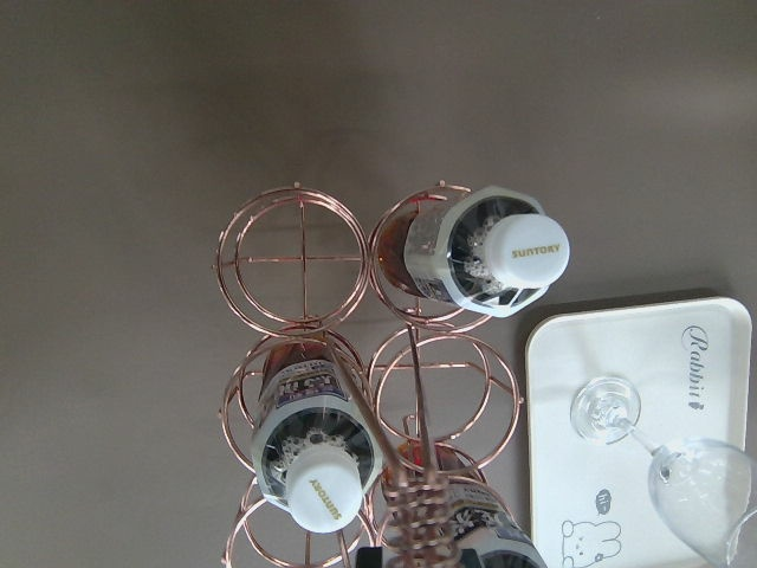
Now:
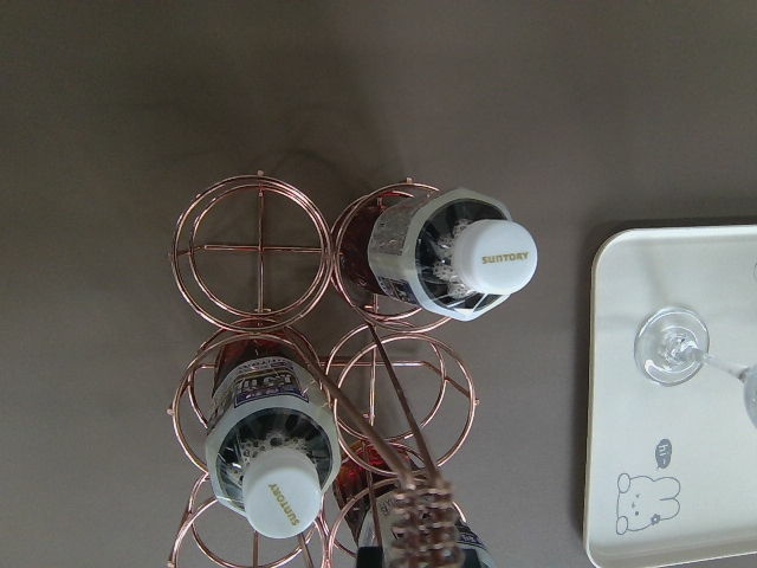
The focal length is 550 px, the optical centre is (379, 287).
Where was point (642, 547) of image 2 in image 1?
out of view
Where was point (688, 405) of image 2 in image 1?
[625, 459]
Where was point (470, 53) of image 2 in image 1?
[401, 171]
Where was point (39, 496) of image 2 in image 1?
[56, 567]
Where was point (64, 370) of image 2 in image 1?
[66, 467]
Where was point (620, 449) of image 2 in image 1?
[562, 500]
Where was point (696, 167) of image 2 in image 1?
[621, 252]
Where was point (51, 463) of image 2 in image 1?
[63, 541]
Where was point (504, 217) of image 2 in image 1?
moved
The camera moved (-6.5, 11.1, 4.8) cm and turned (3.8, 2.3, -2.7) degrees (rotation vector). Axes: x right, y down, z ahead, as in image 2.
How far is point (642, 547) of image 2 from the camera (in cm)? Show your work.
Match in image 1: out of view, so can't triangulate
Estimated depth ~ 50.4 cm
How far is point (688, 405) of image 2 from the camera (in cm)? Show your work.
Match in image 1: (625, 459)
Lens distortion: small
Corrected for the turn = (625, 459) rotated by (-3.8, -2.3, 2.7) degrees = (595, 508)
Parallax in y = 508 - 405 = 103 px
Pixels from centre = 508 - 287 = 221 px
Depth = (focal length * move down - pixels from centre * move ahead) / parallax = (550 * 11.1 - 221 * 4.8) / 103 = (6105 - 1060.8) / 103 = 5044.2 / 103 = 49.0 cm
